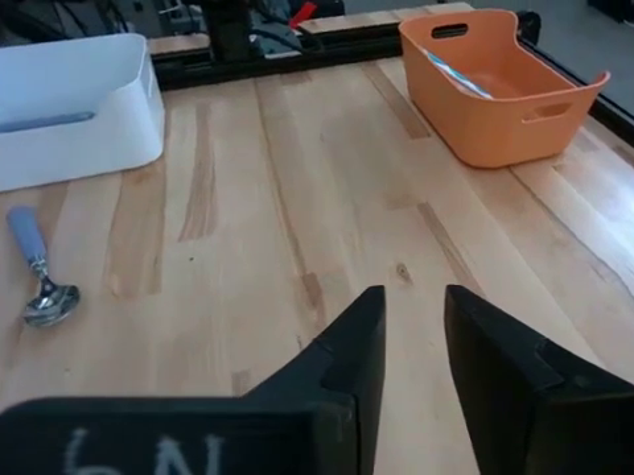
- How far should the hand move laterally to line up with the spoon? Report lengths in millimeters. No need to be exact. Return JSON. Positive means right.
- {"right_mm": -239}
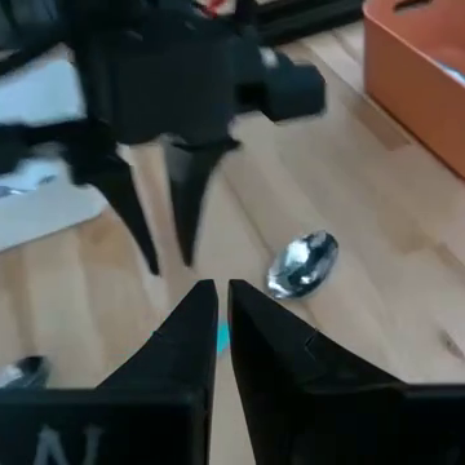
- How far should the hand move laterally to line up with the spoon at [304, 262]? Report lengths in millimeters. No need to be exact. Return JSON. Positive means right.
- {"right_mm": 71}
